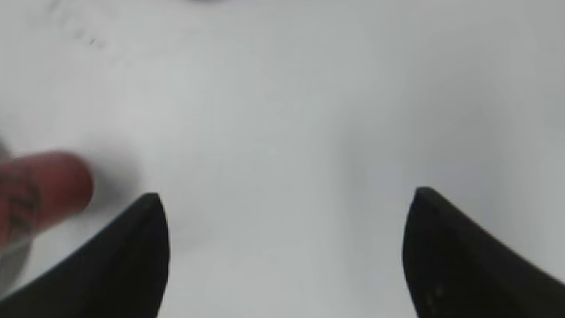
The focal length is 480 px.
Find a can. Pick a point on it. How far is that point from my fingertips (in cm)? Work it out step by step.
Where the fingertips would meet: pixel (290, 230), depth ≈ 12.1 cm
Can: pixel (27, 197), depth ≈ 28.8 cm
Ahead = object depth - fingertip depth = 28.8 - 12.1 = 16.7 cm
Right of the fingertips ≈ -15.8 cm
Down from the fingertips ≈ 1.5 cm
Straight-line distance = √(ahead² + right² + down²) = √(16.7² + (-15.8)² + 1.5²) = 23.0 cm
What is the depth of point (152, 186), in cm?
36.6
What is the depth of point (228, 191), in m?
0.370
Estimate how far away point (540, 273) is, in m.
0.084
